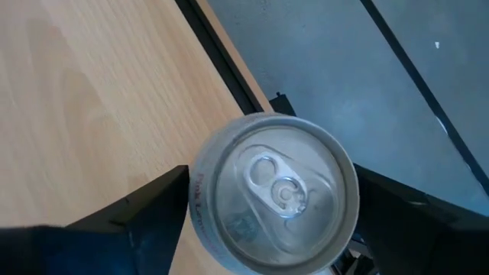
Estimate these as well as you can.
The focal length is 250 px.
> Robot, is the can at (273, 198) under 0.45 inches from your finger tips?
nope
